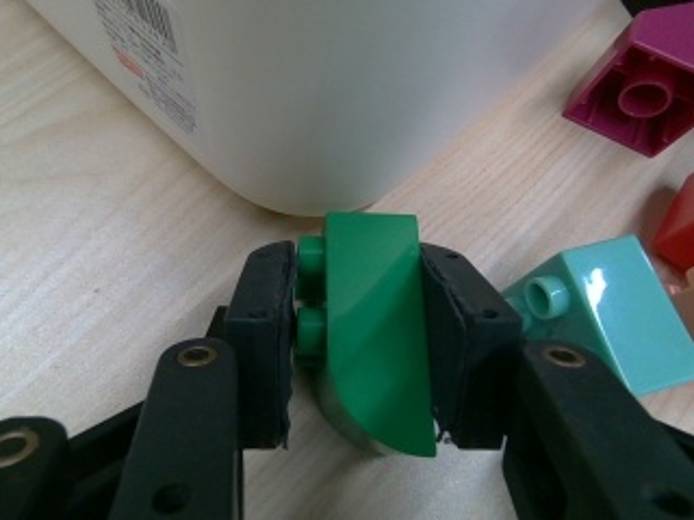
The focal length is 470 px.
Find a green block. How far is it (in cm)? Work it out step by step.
Location: (374, 386)
Opposite edges: (351, 216), (370, 443)
Size in pixels = sqrt((370 - 351)^2 + (443 - 216)^2) = 228 px
Real size: about 4.3 cm
Depth = focal length * real size / size in pixels = 470 * 4.3 / 228 = 8.9 cm
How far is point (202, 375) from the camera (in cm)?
6.7
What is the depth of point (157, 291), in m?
0.12
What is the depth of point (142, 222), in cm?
12.8
